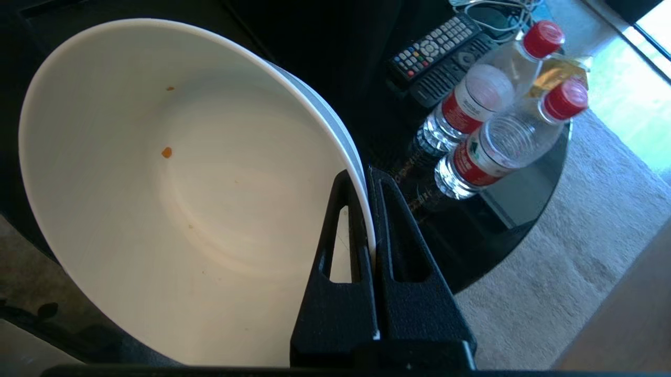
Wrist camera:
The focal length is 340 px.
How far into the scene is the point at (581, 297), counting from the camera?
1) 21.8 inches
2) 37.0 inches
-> 2
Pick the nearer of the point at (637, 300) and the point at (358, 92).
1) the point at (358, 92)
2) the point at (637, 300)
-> 1
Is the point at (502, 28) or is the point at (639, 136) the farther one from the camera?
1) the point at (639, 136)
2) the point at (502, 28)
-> 1
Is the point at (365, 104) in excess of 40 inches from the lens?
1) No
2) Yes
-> 1
